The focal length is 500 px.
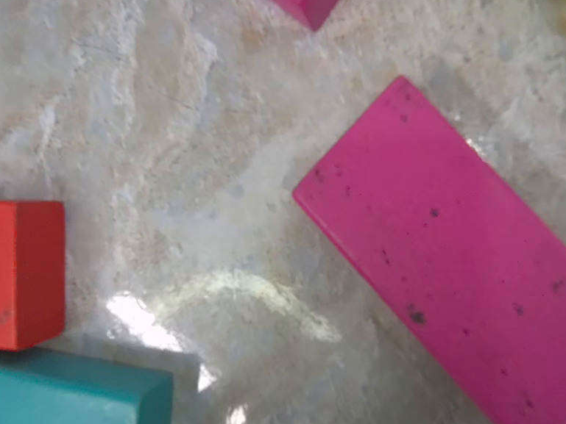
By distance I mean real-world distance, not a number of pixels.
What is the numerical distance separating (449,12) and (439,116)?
26 millimetres

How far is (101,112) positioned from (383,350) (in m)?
0.081

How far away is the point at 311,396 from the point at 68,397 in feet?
0.166

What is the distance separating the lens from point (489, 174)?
8.3 centimetres

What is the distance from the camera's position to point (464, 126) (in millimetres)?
97

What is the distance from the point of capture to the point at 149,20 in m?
0.116

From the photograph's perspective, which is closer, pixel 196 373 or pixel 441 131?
pixel 441 131

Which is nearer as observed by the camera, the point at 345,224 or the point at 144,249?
the point at 345,224

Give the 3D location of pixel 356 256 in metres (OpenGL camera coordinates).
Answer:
(0.014, -0.008, -0.089)

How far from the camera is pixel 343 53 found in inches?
4.08

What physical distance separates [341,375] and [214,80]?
66 millimetres

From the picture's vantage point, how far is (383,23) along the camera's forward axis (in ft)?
0.332

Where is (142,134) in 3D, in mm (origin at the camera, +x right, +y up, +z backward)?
(-31, 16, -117)

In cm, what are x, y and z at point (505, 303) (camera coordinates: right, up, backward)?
(3.9, -1.5, -8.3)

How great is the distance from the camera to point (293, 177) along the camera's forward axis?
0.107 m

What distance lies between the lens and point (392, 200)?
87 mm

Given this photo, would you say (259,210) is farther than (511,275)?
Yes

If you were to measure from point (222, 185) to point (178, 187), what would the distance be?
0.034ft

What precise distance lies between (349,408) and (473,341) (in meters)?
0.034

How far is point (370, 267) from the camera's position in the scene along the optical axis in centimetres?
8.9

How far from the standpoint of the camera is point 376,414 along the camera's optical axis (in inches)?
4.07
